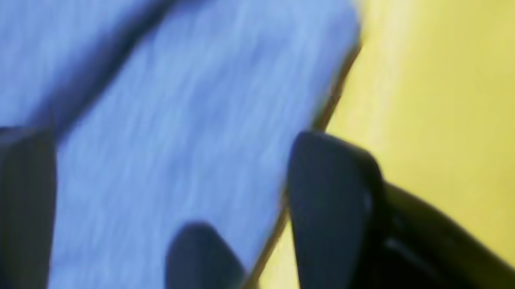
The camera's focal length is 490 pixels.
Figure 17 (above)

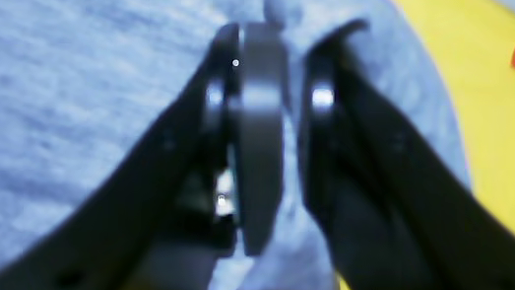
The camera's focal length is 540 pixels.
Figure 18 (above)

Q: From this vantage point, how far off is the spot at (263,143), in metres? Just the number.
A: 0.10
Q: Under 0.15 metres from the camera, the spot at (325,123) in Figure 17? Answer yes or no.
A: No
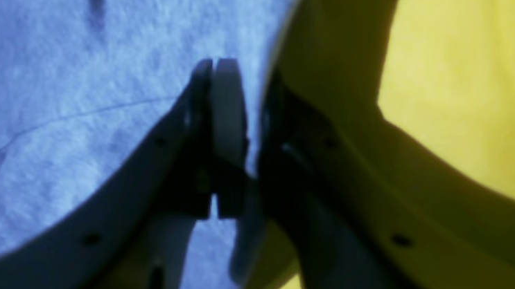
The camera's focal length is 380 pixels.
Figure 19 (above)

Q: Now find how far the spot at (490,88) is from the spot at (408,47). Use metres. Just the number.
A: 0.02
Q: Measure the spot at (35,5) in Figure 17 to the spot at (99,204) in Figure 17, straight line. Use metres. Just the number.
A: 0.11
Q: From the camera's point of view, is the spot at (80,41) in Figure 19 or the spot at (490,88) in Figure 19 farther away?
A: spot at (80,41) in Figure 19
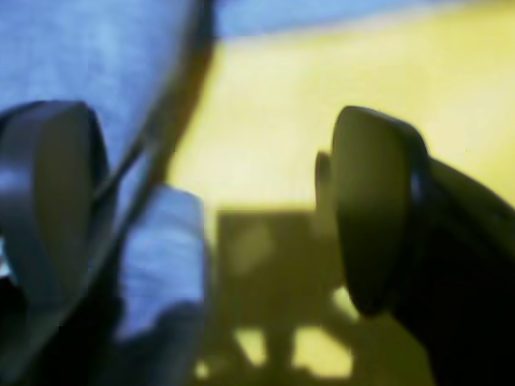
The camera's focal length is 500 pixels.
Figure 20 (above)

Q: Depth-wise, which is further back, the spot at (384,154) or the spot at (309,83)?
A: spot at (309,83)
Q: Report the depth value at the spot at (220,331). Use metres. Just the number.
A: 0.17
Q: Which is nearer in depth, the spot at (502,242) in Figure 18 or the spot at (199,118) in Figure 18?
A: spot at (502,242) in Figure 18
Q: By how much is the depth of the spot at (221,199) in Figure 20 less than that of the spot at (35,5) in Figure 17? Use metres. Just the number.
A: 0.06
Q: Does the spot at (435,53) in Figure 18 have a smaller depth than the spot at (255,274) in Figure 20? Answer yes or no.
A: No
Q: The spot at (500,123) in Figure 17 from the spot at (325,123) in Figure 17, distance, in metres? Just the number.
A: 0.06
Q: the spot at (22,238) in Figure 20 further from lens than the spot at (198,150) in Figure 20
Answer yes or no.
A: No
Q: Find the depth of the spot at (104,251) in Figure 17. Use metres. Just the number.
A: 0.20
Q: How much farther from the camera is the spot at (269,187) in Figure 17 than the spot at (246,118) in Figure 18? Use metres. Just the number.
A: 0.10
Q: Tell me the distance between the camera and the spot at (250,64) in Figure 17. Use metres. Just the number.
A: 0.21
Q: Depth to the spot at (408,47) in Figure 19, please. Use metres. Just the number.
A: 0.10
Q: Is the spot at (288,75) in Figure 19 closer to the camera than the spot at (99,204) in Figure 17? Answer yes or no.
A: Yes
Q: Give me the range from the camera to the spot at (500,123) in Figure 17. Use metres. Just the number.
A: 0.20
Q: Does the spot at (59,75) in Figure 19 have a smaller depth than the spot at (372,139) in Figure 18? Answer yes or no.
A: No
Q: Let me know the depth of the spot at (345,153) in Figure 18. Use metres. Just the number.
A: 0.09
